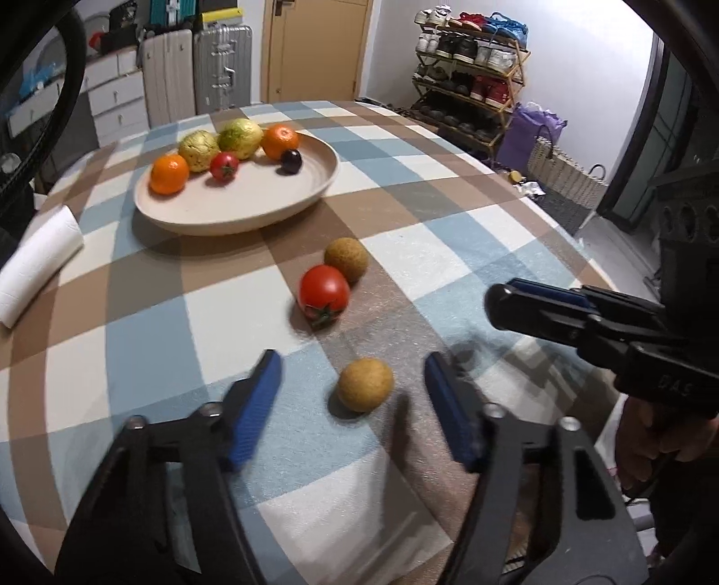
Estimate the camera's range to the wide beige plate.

Around 19.9 cm.

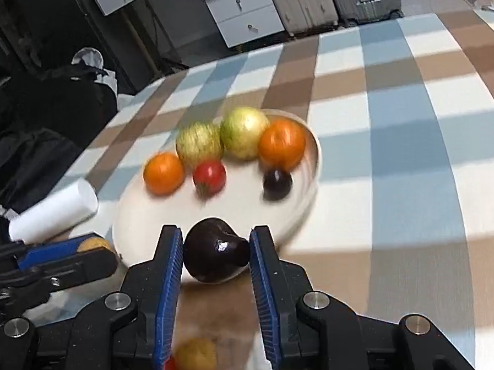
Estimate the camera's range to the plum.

Around 12.4 cm.

